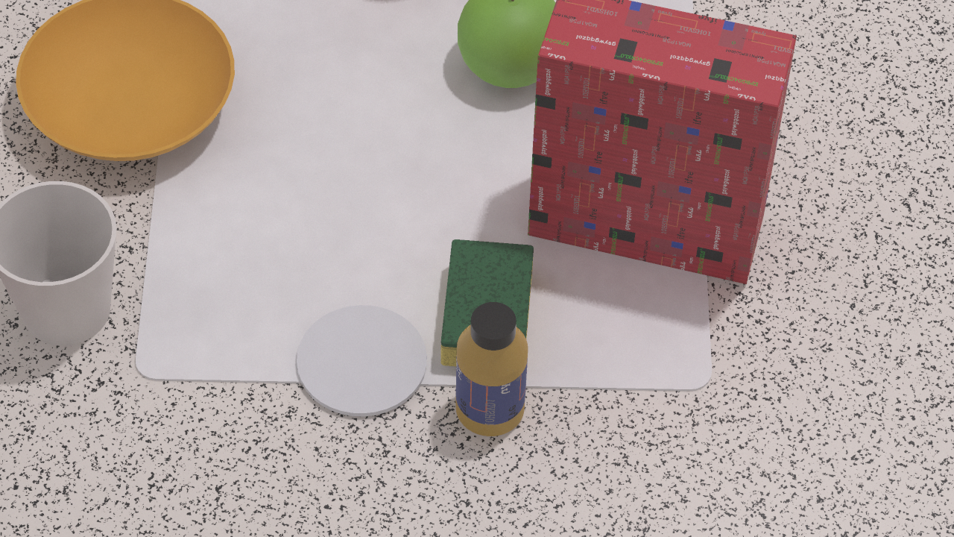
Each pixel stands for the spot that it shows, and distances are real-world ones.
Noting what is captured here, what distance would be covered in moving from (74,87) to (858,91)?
0.59 m

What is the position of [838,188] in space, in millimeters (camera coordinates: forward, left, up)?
(1837, -268, 59)

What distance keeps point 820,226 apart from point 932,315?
108mm

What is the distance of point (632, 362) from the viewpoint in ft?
5.71

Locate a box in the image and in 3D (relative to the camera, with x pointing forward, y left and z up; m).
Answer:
[656,133], at (1.673, -0.121, 0.091)

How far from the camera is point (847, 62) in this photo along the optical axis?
1.91 metres

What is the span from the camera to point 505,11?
1831 mm

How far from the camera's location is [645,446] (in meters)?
1.70

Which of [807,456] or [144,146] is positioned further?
[144,146]

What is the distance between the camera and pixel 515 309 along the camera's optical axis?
172.7 cm

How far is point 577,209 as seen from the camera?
5.784ft

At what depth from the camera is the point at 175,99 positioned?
1867mm

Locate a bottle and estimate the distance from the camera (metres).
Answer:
[491, 371], 1.641 metres

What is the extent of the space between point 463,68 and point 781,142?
248 mm

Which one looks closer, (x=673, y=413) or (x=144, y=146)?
(x=673, y=413)

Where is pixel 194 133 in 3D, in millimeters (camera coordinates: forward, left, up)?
(1805, 206, 98)

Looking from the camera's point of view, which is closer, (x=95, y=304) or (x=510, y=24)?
(x=95, y=304)

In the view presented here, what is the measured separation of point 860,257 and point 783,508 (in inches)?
8.75

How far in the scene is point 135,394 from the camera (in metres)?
1.72
